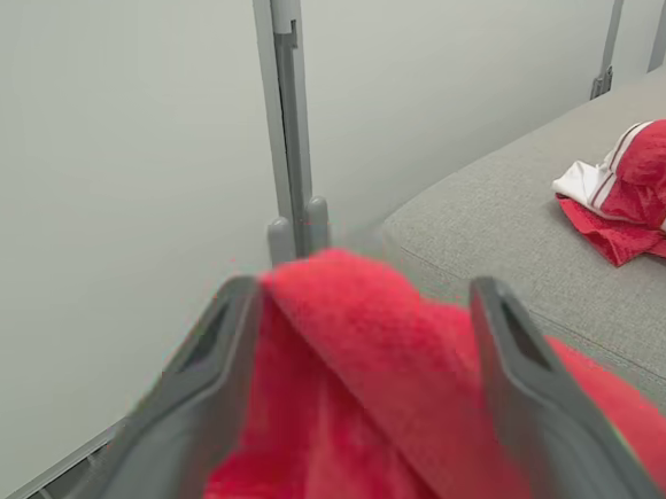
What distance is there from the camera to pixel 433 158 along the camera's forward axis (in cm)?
105.6

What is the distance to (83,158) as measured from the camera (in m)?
0.586

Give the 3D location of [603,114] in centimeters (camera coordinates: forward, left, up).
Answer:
(78.1, -39.0, 19.7)

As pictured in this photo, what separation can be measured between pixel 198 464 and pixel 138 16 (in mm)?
589

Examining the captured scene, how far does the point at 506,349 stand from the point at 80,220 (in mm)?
599

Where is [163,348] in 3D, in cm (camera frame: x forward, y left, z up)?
(74.3, 21.8, -12.8)

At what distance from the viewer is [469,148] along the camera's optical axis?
3.738 feet

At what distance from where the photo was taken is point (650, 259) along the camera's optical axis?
46.7 centimetres

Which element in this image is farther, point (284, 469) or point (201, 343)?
point (284, 469)

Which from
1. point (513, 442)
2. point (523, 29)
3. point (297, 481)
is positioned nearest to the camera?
point (513, 442)

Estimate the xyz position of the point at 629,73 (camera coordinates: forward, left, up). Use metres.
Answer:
(1.472, -0.811, 0.483)

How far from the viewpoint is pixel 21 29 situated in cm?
50.7

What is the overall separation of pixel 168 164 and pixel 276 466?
579 mm

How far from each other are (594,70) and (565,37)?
0.834ft

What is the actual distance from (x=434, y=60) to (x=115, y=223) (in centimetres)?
59.5

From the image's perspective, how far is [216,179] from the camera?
2.351ft

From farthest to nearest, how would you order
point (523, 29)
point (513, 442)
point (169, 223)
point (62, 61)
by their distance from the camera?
point (523, 29) > point (169, 223) > point (62, 61) > point (513, 442)

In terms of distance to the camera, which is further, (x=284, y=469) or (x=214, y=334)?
(x=284, y=469)

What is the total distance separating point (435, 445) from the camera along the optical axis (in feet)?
0.367

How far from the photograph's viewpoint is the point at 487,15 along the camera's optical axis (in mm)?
1011

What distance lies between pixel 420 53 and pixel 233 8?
0.372m

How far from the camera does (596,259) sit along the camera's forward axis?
1.577 feet
